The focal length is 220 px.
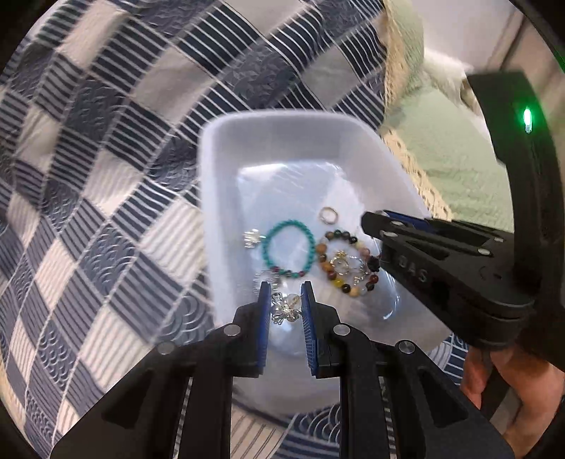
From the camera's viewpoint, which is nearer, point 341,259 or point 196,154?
point 341,259

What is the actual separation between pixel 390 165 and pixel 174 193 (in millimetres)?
254

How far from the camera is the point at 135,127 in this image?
0.191 metres

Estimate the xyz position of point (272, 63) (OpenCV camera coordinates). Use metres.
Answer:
(-0.010, -0.198, 0.193)

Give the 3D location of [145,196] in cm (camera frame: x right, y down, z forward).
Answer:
(-16.7, -4.7, 22.7)

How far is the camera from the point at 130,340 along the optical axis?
15.2 centimetres

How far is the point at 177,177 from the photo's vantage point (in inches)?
9.60

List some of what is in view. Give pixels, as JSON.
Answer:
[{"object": "small silver flower-shaped trinket", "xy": [287, 308]}, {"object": "brown multicolour bead bracelet", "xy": [348, 261]}]

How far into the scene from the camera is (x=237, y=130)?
0.730ft

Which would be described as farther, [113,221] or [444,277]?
[113,221]

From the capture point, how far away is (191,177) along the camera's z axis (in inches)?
9.71

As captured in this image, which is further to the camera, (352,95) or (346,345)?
(352,95)

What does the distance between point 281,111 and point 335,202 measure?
13.0cm

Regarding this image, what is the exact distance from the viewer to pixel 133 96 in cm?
16.3

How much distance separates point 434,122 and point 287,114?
0.835 ft

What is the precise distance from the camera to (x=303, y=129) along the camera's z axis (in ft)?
0.813

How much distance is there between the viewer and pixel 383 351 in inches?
2.57

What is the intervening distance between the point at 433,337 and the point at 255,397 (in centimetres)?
15.1
